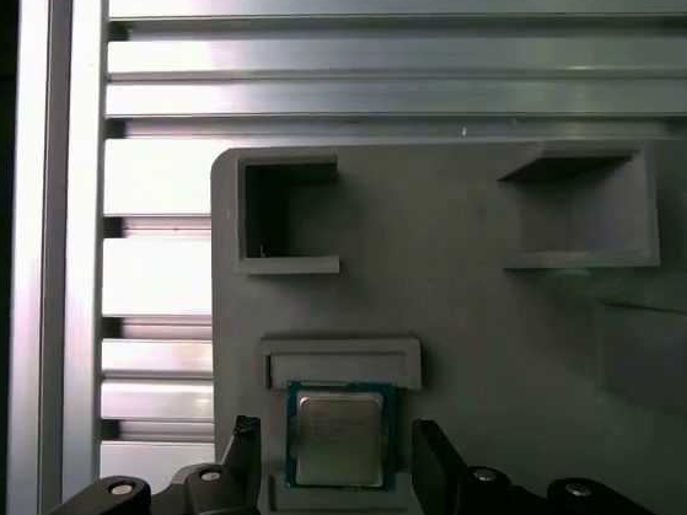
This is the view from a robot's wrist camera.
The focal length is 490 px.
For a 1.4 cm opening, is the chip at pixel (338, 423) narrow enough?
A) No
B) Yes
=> A)
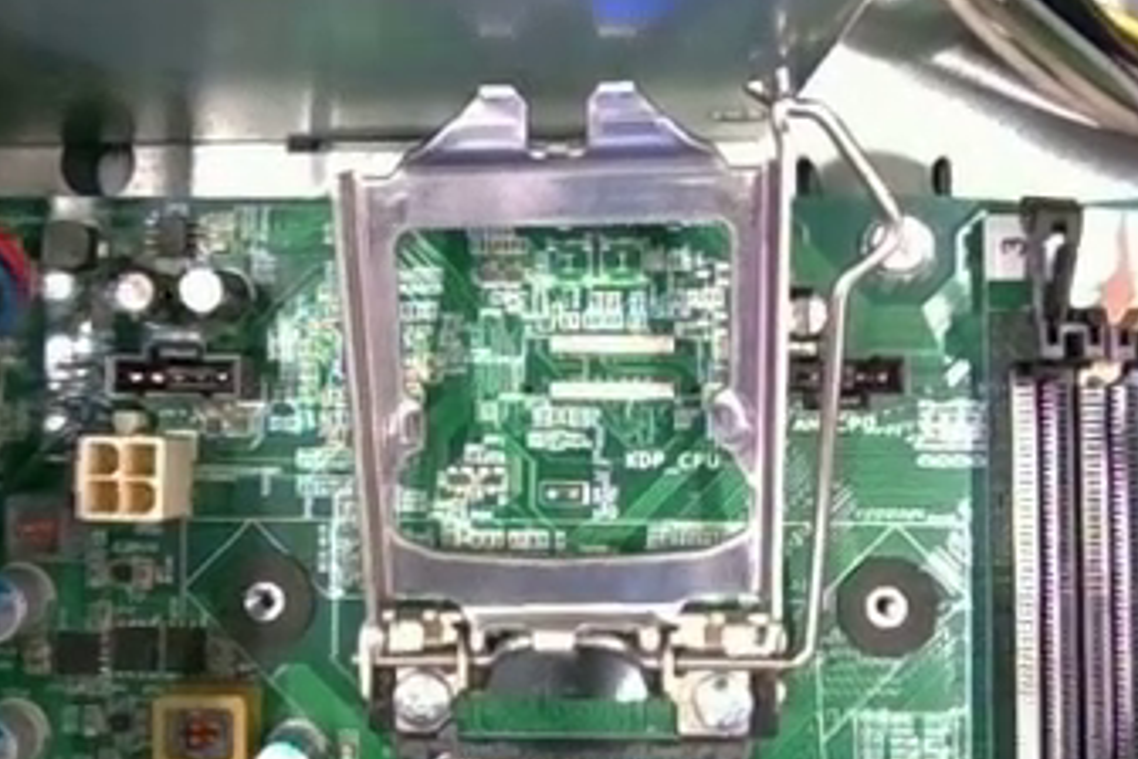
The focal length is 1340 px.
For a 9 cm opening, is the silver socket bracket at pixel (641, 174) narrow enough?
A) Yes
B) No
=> A)
